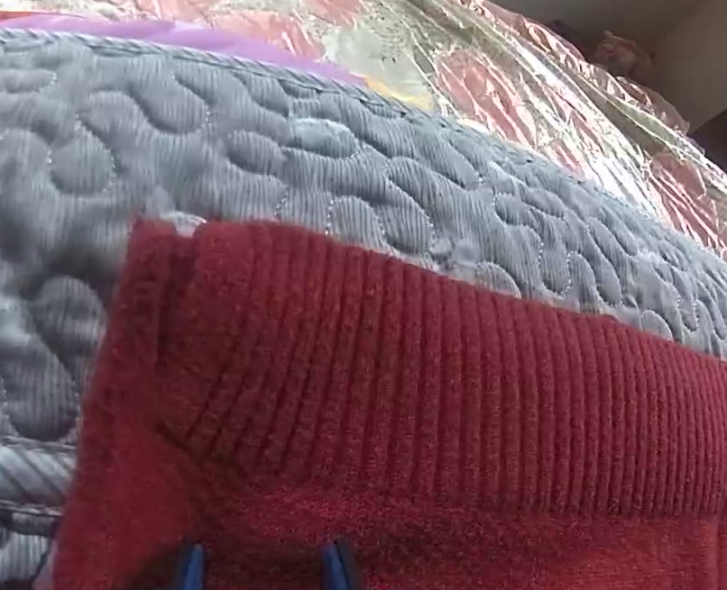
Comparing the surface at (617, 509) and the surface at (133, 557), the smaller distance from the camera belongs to the surface at (133, 557).
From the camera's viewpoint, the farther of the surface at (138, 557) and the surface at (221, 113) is the surface at (221, 113).
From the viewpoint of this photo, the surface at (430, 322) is 14.7 cm away.
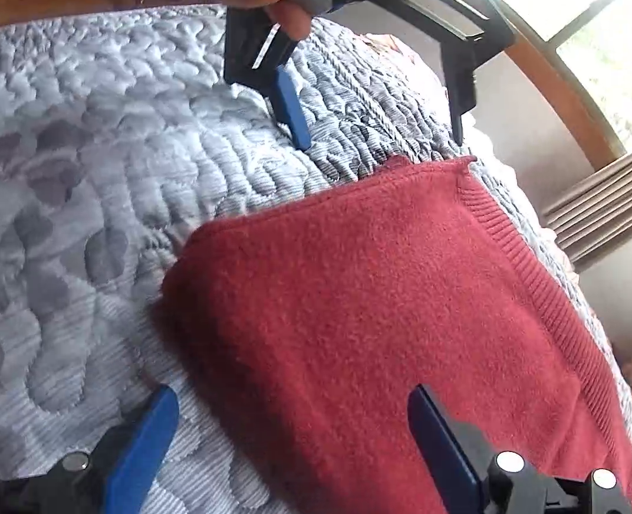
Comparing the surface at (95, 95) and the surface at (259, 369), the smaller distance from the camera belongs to the surface at (259, 369).
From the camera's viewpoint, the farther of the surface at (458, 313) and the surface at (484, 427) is the surface at (458, 313).
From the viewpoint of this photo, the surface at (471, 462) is 7.2 cm away.
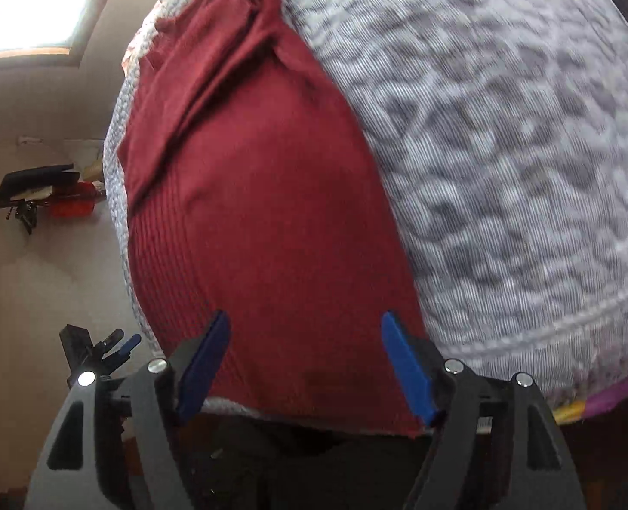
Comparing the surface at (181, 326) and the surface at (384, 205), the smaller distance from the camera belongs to the surface at (384, 205).
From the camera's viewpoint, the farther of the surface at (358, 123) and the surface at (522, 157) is the surface at (358, 123).
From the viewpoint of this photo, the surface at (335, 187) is 16.9 cm away.
